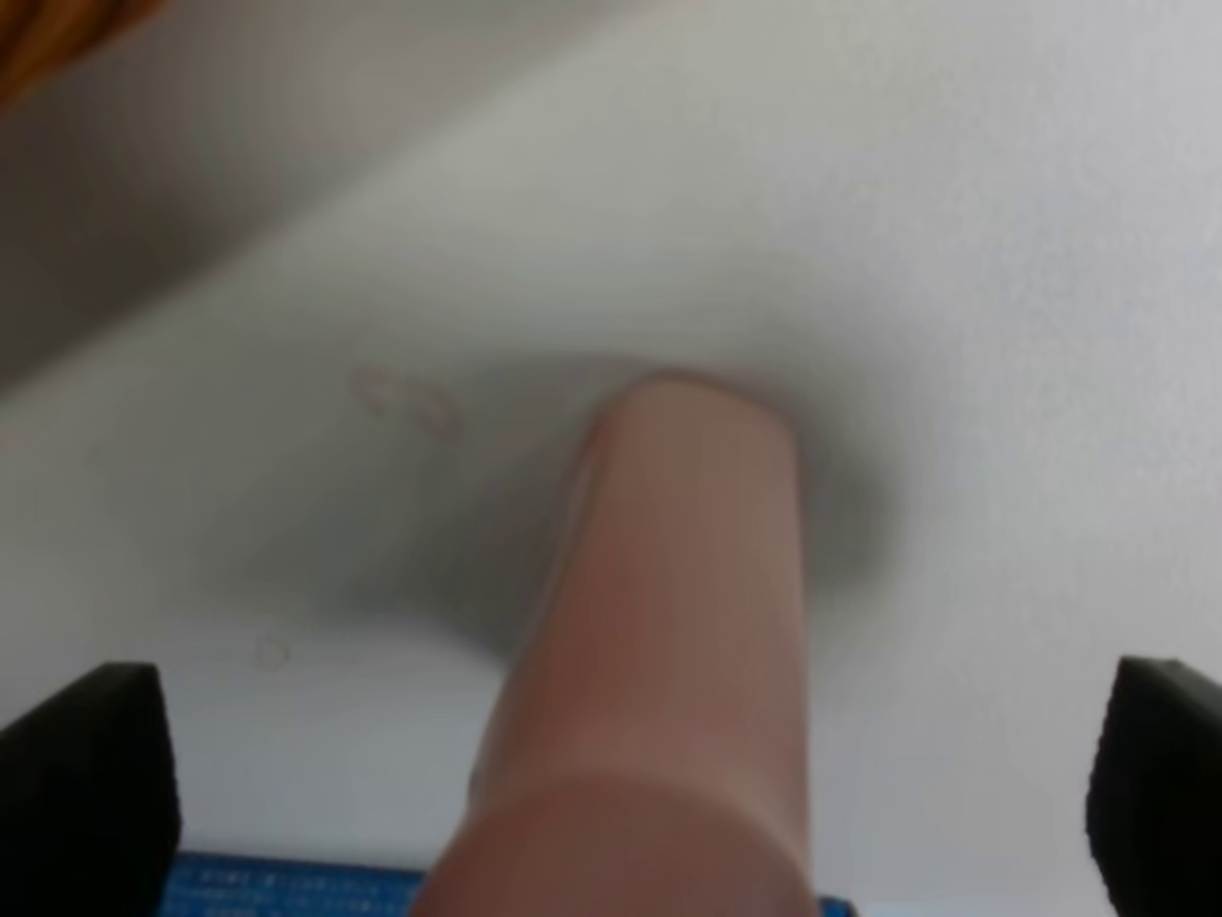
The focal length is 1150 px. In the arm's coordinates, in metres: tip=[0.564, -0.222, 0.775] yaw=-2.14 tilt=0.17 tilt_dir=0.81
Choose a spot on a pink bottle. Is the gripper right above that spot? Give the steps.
Pink bottle: pixel (659, 652)
Spot straight below the gripper: (696, 552)
Error right in the image ≈ 0.003 m
Error up in the image ≈ 0.020 m (measured parallel to the ground, though from here the point appears below the landing spot)
Image right, in the arm's axes = (cos(yaw), sin(yaw)) = (cos(-2.14), sin(-2.14)) = (-0.539, -0.842)
Image up, in the arm's axes = (-sin(yaw), cos(yaw)) = (0.842, -0.539)
Move = error right × image right + error up × image up = 0.003 × (-0.539, -0.842) + 0.020 × (0.842, -0.539) = (0.015, -0.013) m
Goal = tip + move = (0.564, -0.222) + (0.015, -0.013) = (0.579, -0.235) m
Distance to move = √(0.015² + (-0.013)²) = 0.01985 m
Lined up (within 0.02 m)? 0.01985 < 0.02, so yes
